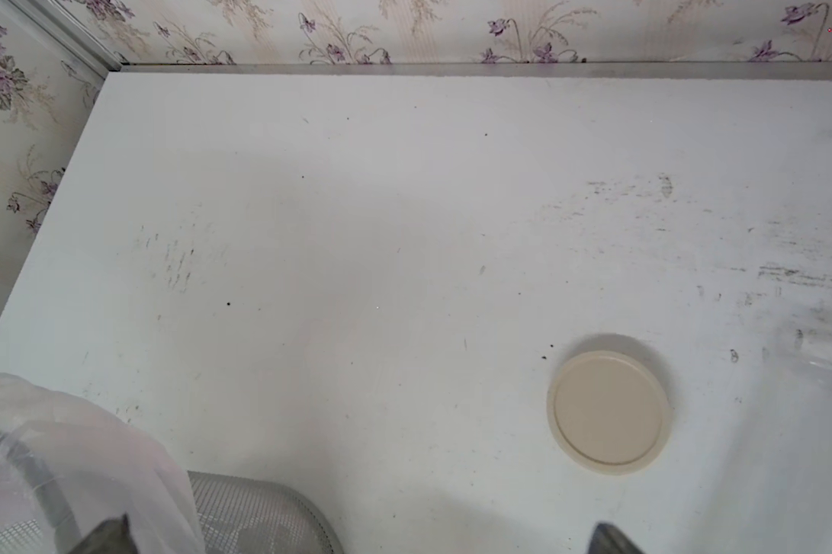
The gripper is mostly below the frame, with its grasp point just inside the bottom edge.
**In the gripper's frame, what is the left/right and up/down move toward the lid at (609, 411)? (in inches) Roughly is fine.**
right: 7 in, down: 7 in

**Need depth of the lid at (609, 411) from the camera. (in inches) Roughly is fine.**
15 in

